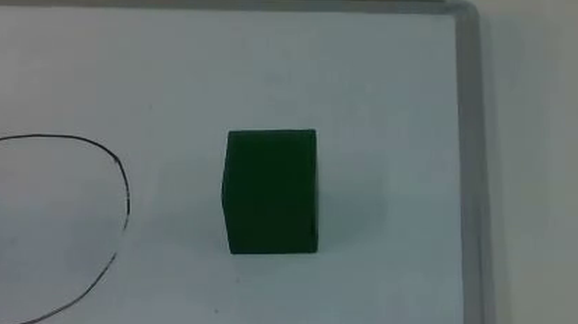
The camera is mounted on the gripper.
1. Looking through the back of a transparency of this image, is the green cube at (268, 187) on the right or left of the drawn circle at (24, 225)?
left
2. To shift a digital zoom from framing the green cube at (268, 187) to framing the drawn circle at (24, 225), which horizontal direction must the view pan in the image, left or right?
left
